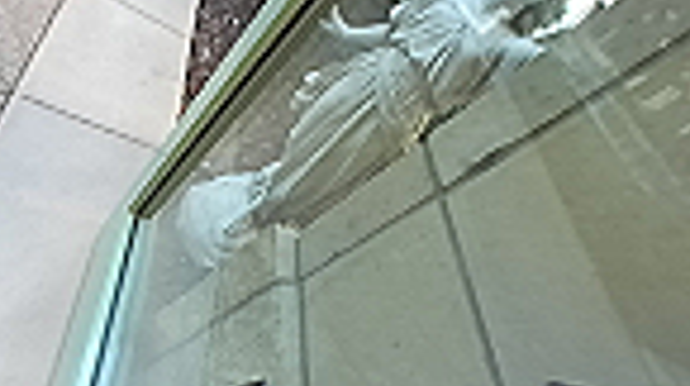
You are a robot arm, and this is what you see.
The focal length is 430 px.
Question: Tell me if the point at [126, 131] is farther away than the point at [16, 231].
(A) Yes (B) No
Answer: (A) Yes

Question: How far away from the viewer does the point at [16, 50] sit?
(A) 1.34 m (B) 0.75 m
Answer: (A) 1.34 m

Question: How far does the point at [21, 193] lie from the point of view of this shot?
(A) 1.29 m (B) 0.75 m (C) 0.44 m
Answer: (A) 1.29 m

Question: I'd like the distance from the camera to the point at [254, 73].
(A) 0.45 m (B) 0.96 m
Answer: (B) 0.96 m

